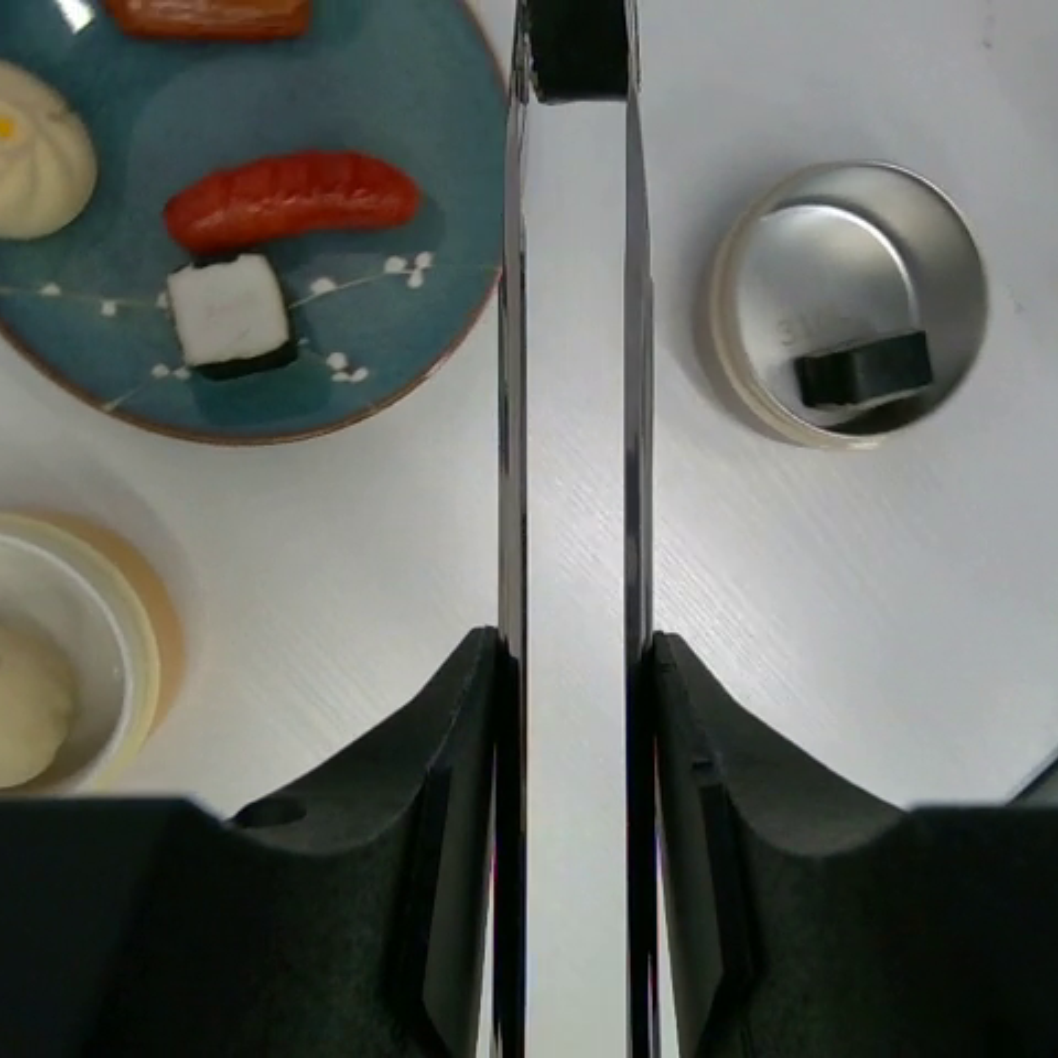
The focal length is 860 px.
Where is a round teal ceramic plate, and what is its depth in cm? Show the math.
Pixel: (393, 78)
Edge pixels: (216, 45), (216, 441)
Apparent size = 441 − 45 = 396 px
Physical size ≈ 15.6 cm
Distance = focal length × physical size / apparent size = 860 × 15.6 / 396 = 33.9 cm
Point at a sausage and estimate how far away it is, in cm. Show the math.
Pixel: (305, 192)
Edge pixels: (165, 217), (411, 180)
Apparent size = √((411 − 165)² + (217 − 180)²) = 249 px
Physical size ≈ 9.2 cm
Distance = focal length × physical size / apparent size = 860 × 9.2 / 249 = 31.8 cm
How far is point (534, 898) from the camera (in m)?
0.40
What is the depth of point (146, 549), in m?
0.35
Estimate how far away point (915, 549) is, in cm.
41.2
